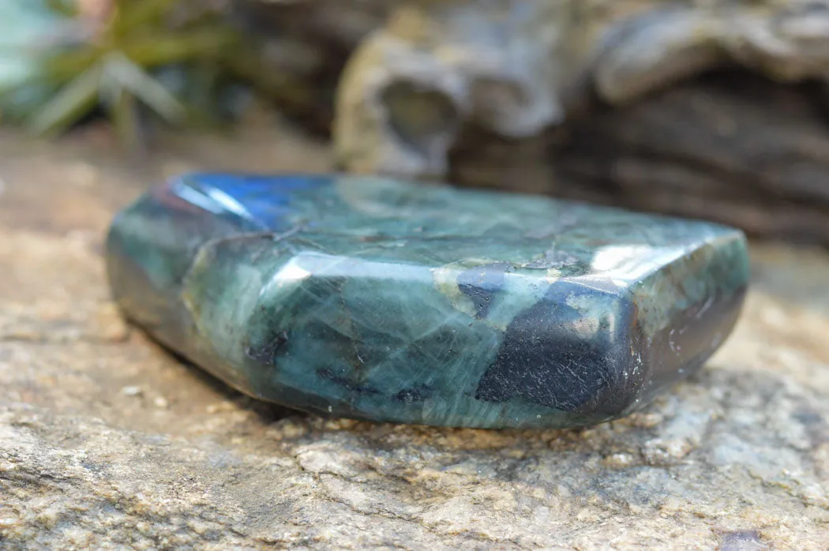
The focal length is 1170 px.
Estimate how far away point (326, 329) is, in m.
0.147
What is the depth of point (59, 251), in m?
0.199
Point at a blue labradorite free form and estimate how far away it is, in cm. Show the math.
Pixel: (425, 298)
Edge pixels: (112, 273), (733, 323)
Apparent size = √((733 - 112)² + (323 - 273)²) = 623 px
Real size ≈ 8.0 cm
Depth = focal length × real size / apparent size = 1170 × 8.0 / 623 = 15.0 cm
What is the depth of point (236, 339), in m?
0.151
